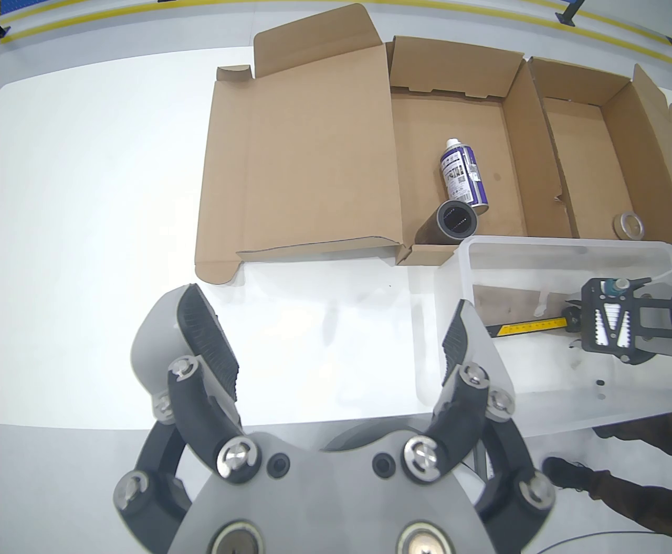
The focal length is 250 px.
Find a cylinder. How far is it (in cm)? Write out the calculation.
Location: (451, 222)
Opposite edges: (445, 201), (445, 244)
Size in pixels = 244 - 201 = 43 px
Actual size ≈ 5.0 cm
Depth = focal length × actual size / size in pixels = 250 × 5.0 / 43 = 29.1 cm
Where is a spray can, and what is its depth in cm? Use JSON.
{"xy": [460, 172], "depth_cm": 33.1}
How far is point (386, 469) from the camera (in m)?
0.060
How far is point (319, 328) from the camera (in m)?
0.330
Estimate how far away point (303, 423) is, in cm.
30.8
